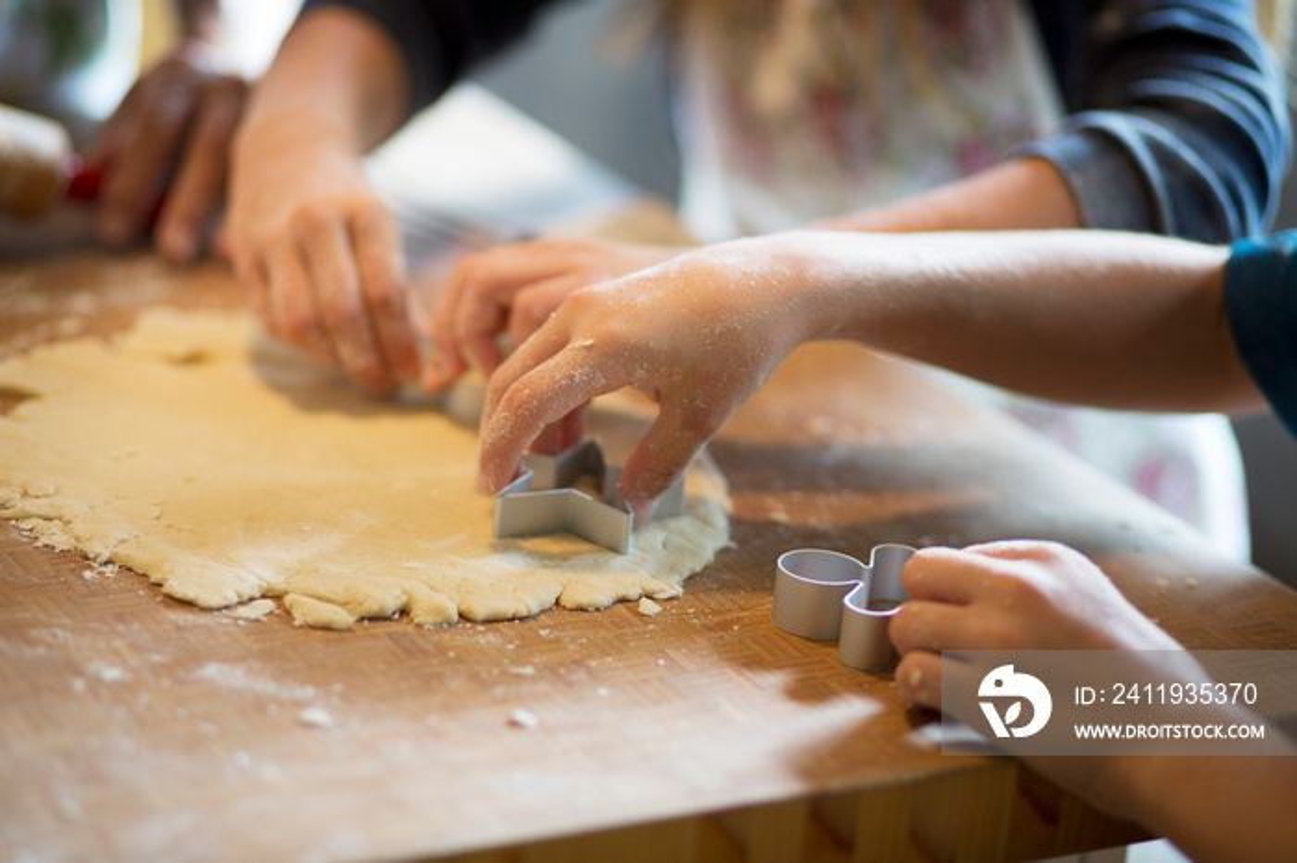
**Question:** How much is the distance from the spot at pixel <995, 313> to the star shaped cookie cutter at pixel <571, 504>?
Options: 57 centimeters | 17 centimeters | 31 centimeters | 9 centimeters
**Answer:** 17 centimeters

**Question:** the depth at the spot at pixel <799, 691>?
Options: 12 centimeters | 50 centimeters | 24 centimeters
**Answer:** 50 centimeters

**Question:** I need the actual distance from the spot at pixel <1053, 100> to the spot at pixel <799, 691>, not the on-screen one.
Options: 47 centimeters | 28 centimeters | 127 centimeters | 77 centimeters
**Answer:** 47 centimeters

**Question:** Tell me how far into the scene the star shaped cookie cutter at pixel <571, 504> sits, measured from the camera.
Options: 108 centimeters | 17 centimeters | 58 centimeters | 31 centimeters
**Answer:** 58 centimeters

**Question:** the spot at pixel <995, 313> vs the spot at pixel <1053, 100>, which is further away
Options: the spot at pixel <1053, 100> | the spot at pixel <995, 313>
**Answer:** the spot at pixel <1053, 100>

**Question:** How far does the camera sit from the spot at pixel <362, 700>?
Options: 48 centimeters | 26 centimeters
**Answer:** 48 centimeters

